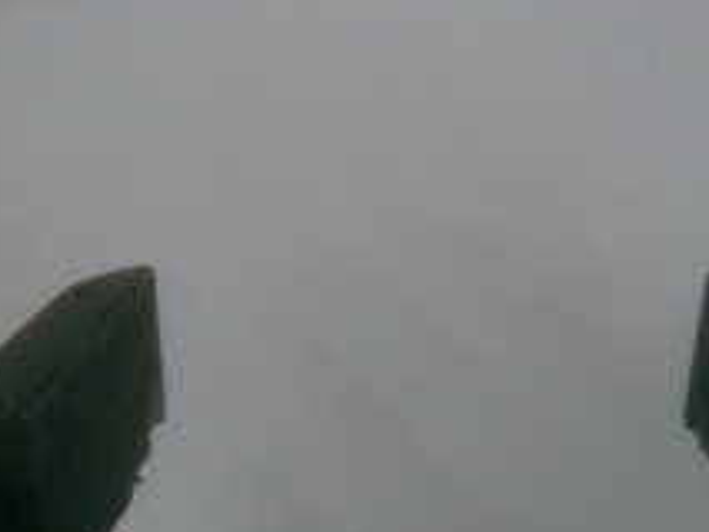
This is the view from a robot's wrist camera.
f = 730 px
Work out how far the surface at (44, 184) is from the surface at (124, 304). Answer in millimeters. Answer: That's roughly 180 millimeters.
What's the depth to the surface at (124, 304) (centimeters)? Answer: 8.4 centimeters.
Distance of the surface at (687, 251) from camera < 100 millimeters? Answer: No
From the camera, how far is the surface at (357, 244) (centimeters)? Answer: 23.2 centimeters from the camera.
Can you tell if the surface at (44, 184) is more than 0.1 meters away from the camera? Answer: Yes
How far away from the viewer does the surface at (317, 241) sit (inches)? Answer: I'd estimate 9.1 inches.
